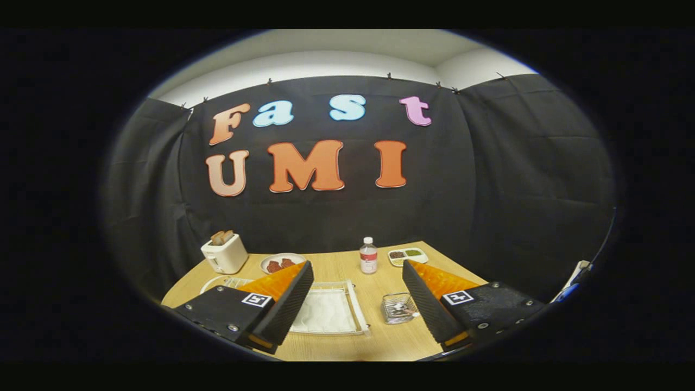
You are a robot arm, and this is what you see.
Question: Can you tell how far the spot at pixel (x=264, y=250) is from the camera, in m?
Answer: approx. 0.833 m

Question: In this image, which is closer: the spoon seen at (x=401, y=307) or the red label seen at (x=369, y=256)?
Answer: the spoon

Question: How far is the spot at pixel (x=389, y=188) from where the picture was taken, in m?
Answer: approx. 0.851 m

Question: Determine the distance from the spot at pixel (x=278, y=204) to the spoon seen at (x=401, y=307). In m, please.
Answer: approx. 0.718 m

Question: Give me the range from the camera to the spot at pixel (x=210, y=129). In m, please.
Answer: approx. 0.690 m

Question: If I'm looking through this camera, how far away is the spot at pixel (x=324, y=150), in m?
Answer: approx. 0.790 m

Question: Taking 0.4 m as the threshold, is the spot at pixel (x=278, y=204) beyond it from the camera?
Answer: yep

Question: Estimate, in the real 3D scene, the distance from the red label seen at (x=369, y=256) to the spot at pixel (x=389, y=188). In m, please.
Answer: approx. 0.416 m

